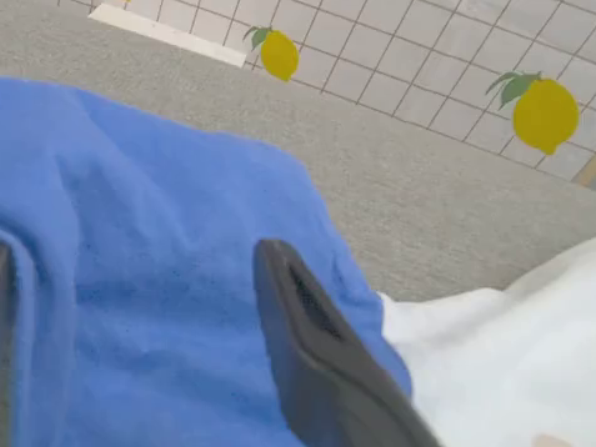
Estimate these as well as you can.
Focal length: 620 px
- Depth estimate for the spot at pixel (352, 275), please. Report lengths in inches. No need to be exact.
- Around 8 in.
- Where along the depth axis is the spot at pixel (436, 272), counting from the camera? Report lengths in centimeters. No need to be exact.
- Around 26 cm.
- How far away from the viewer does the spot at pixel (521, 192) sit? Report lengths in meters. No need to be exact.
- Around 0.34 m.
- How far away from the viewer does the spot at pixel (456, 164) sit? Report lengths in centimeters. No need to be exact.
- Around 35 cm.
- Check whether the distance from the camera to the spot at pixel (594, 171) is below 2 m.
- Yes.
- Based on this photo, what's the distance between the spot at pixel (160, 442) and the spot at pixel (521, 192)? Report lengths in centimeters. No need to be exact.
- Around 25 cm.
